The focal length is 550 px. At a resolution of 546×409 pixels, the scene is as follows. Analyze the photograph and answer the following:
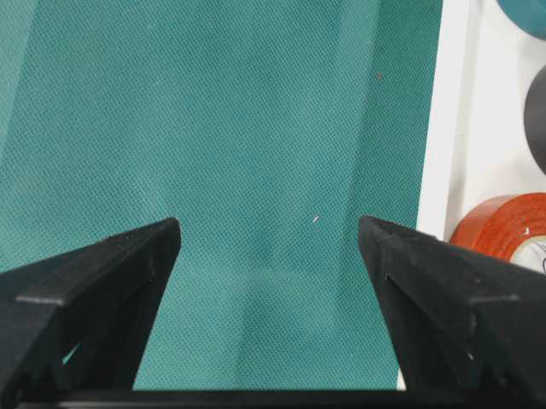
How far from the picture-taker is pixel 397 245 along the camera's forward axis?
4.82 inches

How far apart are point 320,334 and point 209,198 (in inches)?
2.91

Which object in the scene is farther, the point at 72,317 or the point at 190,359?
the point at 190,359

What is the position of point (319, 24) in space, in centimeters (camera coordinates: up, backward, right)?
(8.3, -24.4, 2.2)

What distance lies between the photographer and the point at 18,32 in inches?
8.40

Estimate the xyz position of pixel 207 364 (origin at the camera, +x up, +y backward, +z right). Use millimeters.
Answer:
(-61, -222, -25)

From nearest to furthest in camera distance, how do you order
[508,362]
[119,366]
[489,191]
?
[508,362] < [119,366] < [489,191]

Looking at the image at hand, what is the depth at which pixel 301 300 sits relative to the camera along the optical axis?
23.3 centimetres

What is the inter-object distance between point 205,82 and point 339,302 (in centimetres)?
10.9

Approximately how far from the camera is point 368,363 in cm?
23.8

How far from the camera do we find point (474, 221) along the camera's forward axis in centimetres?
24.1

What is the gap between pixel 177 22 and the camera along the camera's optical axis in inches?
9.00

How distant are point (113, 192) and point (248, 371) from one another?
90 millimetres

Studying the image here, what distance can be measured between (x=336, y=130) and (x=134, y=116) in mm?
86

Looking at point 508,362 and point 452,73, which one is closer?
point 508,362

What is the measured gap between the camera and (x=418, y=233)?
0.130m

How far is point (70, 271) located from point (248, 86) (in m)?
0.148

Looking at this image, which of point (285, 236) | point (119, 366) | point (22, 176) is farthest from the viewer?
point (285, 236)

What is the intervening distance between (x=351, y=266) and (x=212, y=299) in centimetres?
6.2

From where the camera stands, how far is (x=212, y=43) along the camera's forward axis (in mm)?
232

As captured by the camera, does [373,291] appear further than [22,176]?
Yes

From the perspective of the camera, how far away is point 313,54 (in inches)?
9.53

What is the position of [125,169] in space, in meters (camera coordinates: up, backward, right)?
(0.017, -0.220, -0.057)
